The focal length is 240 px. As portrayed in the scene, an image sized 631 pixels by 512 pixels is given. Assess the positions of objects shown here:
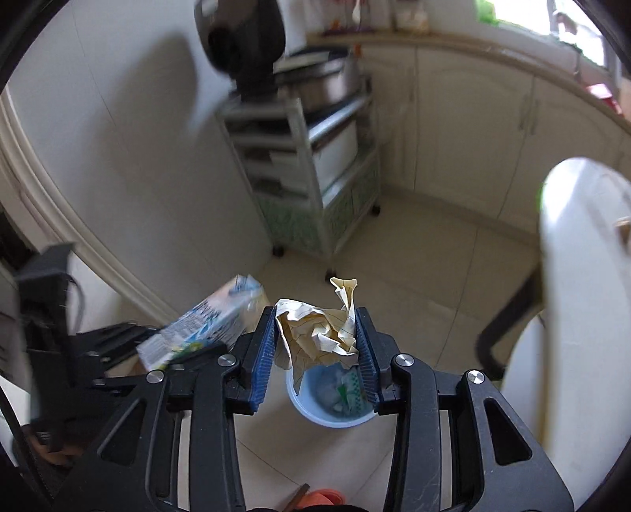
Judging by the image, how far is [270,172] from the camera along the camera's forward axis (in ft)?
2.354

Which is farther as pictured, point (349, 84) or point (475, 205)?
point (475, 205)

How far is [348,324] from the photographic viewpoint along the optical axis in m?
0.116

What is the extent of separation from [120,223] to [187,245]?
0.833 feet

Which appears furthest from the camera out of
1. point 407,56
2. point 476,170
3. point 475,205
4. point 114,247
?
point 475,205

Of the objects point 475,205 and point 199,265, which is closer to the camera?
point 199,265

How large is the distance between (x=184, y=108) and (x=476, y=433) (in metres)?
0.780

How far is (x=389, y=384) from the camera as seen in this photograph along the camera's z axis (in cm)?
7.4

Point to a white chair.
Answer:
(583,295)

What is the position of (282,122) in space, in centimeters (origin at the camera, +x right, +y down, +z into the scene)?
(-7.4, -33.1, 54.2)

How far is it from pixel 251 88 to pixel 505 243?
1214mm

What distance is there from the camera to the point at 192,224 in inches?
28.41

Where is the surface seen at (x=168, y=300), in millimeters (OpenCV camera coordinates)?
(-500, 158, 735)

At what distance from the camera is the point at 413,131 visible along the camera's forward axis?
0.829 m

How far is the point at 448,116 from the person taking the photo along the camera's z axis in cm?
68.3

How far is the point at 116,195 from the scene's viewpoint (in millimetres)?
475

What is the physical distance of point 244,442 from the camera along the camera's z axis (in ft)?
2.119

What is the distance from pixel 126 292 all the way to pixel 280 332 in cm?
71.3

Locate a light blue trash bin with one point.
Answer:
[331,398]
